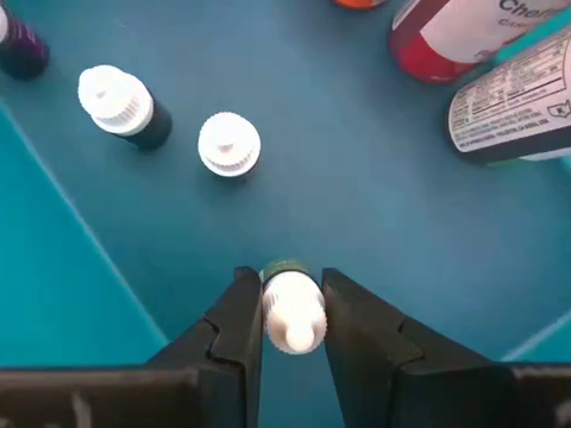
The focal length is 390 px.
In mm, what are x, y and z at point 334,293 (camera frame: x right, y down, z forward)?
(11, 18, 89)

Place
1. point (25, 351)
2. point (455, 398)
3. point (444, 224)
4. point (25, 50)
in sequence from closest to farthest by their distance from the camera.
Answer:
1. point (455, 398)
2. point (25, 351)
3. point (25, 50)
4. point (444, 224)

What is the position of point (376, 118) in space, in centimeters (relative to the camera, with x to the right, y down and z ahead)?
(3.5, -3.7, 15.3)

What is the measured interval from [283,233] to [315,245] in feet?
0.04

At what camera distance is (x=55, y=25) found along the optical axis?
141 mm

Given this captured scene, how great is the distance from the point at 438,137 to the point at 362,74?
0.126 feet

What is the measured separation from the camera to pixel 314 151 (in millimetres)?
151

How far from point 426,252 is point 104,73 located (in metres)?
0.13

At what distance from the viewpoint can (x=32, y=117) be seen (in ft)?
0.46

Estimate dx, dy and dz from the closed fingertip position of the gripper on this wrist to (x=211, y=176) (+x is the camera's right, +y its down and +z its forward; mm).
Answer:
(-30, -34, 38)

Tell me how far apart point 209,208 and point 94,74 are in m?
0.06

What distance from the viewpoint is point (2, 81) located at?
0.454 ft

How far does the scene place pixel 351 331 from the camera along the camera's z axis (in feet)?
0.26

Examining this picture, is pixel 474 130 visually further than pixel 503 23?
Yes

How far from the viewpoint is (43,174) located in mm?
138

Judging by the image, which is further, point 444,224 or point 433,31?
point 444,224

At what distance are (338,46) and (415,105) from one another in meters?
0.04

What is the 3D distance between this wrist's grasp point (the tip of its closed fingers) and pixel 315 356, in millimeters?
57

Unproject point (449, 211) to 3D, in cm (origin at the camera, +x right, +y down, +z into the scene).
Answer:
(6.4, -0.1, 15.7)

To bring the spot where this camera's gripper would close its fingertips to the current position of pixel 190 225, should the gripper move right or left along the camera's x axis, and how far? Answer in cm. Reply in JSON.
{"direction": "left", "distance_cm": 3.8}

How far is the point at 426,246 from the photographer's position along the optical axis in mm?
156

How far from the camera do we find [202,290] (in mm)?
147

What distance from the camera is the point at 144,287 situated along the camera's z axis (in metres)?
0.14

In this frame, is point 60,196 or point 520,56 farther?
point 60,196

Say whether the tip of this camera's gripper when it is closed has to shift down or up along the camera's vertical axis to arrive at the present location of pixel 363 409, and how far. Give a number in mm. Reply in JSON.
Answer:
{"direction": "down", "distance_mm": 18}

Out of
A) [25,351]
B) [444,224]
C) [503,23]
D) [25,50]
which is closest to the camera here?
[25,351]
